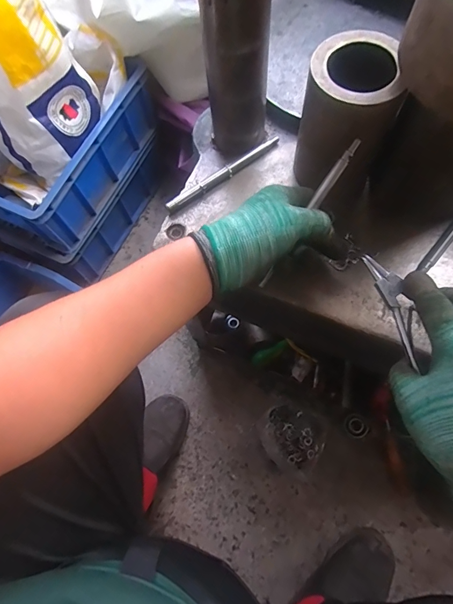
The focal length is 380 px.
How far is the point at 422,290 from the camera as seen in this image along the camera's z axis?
0.989 ft

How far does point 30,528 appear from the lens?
35.8 cm

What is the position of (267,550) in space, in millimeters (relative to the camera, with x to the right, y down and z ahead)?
(77, 465, 705)

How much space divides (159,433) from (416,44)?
68.8 centimetres

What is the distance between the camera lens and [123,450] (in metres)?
0.432

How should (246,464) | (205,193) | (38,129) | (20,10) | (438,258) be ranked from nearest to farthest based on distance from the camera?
(438,258) < (205,193) < (20,10) < (38,129) < (246,464)

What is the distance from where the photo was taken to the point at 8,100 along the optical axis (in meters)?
0.626

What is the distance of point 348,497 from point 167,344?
0.482m

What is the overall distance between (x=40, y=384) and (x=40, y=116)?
22.87 inches

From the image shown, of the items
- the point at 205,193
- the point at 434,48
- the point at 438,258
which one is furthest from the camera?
the point at 205,193

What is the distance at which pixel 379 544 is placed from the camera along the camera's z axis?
2.174 feet

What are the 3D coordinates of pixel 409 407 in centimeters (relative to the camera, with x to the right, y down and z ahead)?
(13.8, 8.0, 28.5)

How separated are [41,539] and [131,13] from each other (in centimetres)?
77.9

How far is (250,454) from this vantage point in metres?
0.763

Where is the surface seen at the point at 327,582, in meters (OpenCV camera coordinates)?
(0.178, 0.493, 0.661)

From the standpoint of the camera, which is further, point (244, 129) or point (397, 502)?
point (397, 502)

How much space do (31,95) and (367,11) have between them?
53.5 cm

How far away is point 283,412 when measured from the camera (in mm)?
755

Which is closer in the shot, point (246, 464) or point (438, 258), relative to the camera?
point (438, 258)

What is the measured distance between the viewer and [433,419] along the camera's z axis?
0.265 metres

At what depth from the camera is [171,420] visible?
74.5 centimetres

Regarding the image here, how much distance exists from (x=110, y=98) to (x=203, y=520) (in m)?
0.839
